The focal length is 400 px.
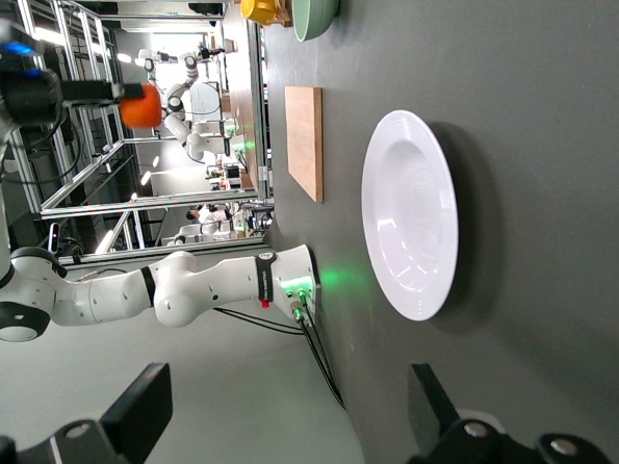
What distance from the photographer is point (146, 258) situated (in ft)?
5.119

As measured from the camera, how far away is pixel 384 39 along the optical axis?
0.495 metres

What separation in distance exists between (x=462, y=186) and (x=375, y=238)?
0.544 feet

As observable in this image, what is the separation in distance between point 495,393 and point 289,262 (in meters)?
0.712

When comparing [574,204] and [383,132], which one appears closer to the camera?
[574,204]

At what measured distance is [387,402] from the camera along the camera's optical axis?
60.9 cm

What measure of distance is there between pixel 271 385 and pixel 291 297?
215 mm

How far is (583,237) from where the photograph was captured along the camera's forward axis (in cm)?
24.8

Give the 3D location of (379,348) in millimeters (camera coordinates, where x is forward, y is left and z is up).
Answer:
(621, -108, -180)

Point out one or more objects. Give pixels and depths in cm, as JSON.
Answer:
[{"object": "plate", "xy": [409, 228], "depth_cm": 46.3}]

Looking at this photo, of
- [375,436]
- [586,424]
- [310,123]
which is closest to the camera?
[586,424]

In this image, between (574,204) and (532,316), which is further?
(532,316)

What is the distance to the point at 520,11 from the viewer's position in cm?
27.9

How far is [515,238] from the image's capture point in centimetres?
30.7

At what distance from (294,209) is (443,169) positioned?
899 mm

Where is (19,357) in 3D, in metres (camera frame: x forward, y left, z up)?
(1.071, 0.783, -0.338)

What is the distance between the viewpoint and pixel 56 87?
1.813ft

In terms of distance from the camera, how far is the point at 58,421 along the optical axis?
34.22 inches
